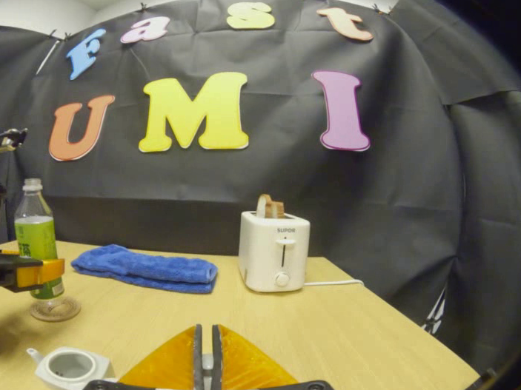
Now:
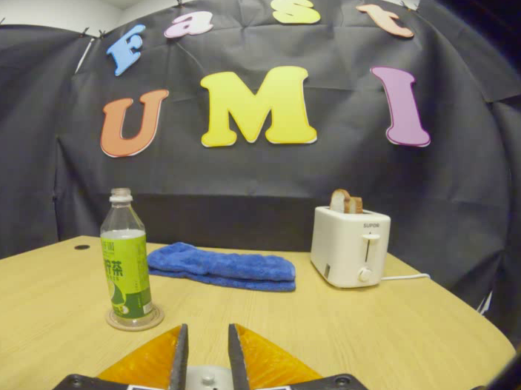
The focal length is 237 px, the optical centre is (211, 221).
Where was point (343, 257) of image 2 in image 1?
[259, 262]
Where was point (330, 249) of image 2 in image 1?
[248, 253]
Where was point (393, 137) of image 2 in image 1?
[328, 141]
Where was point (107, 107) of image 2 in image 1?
[58, 111]
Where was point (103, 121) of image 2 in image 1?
[53, 125]
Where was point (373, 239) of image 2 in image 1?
[288, 244]
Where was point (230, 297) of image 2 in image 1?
[145, 297]
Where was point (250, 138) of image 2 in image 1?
[184, 143]
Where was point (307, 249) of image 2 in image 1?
[235, 253]
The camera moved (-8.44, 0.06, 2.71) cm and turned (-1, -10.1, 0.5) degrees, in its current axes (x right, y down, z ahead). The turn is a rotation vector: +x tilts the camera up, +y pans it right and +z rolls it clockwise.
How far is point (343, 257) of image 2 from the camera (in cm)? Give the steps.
In image 1: (259, 262)
Lens distortion: too large to triangulate
Depth by eye ≈ 40.7 cm
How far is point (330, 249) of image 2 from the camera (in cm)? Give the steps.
In image 1: (248, 253)
Lens distortion: too large to triangulate
Depth by eye ≈ 45.0 cm
